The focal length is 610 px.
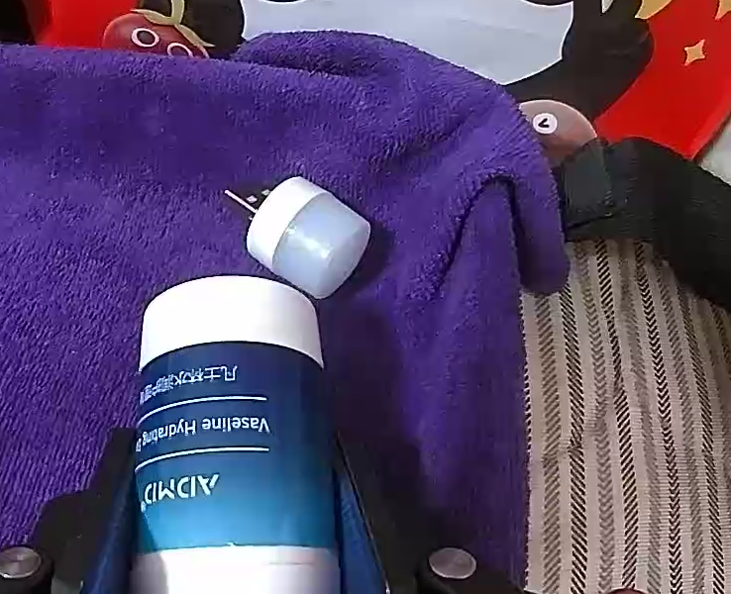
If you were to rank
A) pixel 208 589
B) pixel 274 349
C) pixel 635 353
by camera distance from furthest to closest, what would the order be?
pixel 635 353
pixel 274 349
pixel 208 589

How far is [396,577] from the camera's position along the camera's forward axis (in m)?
0.078

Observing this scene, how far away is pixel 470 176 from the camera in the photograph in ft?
0.441

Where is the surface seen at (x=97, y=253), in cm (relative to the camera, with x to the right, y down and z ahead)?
(-6.8, -1.1, 14.6)

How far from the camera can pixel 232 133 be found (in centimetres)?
14.8

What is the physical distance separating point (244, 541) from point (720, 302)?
169 mm

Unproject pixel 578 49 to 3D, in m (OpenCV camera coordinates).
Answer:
(0.062, -0.067, 0.152)

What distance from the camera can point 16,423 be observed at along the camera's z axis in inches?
4.71

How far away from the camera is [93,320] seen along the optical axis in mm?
137

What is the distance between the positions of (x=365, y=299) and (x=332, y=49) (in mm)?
63

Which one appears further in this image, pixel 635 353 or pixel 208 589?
pixel 635 353

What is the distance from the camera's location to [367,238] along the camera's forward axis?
0.142 meters

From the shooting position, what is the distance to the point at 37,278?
5.47 inches

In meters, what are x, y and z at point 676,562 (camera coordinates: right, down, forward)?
(0.086, 0.068, 0.136)

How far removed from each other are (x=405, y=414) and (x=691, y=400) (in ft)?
0.306

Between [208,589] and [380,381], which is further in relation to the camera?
[380,381]

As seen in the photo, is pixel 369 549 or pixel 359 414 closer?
pixel 369 549

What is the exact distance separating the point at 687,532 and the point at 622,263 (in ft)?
0.275

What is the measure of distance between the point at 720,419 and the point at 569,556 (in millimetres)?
69

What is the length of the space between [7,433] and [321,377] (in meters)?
0.074

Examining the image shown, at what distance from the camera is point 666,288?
181 millimetres

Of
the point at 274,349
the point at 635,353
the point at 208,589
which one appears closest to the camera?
the point at 208,589

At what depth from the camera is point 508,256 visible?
0.419ft
